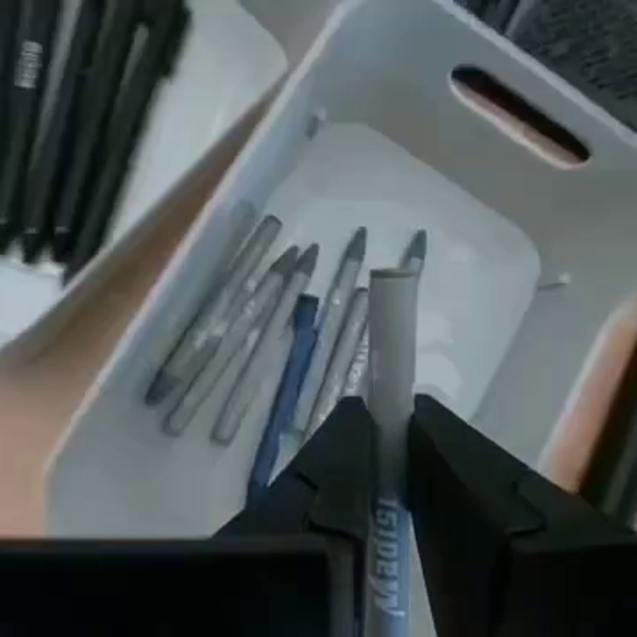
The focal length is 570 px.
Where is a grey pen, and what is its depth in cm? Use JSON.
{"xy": [237, 406], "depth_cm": 22.8}
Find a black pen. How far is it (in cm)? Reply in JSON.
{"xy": [138, 96], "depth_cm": 22.1}
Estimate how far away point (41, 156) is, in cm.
21.1
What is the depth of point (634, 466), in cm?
24.1
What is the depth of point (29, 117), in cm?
21.1
